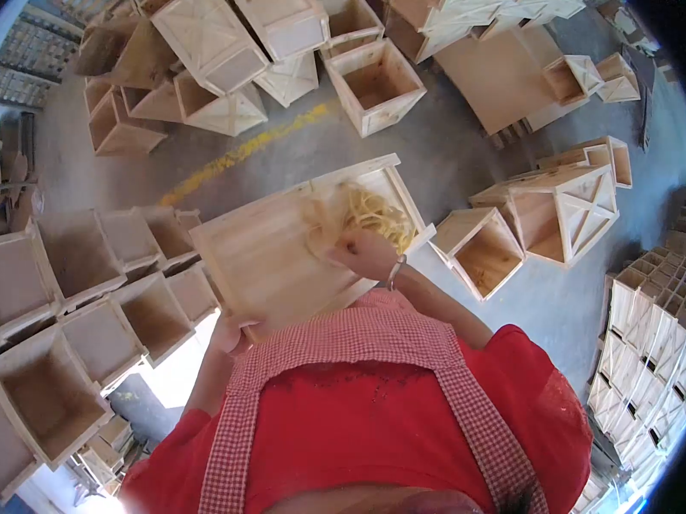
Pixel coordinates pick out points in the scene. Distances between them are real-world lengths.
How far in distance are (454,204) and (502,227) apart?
0.409 m

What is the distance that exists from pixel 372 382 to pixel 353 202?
35.1 centimetres

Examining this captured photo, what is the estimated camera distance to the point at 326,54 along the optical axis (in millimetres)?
772

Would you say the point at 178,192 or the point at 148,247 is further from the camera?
the point at 178,192

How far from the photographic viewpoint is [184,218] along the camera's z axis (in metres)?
0.983

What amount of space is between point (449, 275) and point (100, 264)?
4.821 feet

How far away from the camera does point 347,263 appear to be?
450 mm

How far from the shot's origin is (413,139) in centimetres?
115.4

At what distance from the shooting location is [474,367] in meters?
0.219

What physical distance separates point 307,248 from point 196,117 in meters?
0.802

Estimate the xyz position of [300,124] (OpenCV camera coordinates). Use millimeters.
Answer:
(-193, -651, 1165)

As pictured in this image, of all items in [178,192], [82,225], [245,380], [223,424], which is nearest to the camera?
[223,424]

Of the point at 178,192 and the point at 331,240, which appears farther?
the point at 178,192

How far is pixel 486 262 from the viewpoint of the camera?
0.986m

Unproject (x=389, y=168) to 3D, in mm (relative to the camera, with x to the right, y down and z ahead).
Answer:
(103, -192, 546)

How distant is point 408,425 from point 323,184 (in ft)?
1.369

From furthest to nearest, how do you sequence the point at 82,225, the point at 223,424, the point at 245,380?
the point at 82,225 → the point at 245,380 → the point at 223,424

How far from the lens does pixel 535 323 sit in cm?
133.9

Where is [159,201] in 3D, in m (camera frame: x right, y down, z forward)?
(-1.047, -0.333, 1.231)

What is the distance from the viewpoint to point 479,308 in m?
1.393

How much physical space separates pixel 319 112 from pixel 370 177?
83.2cm

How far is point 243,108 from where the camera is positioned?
913 mm
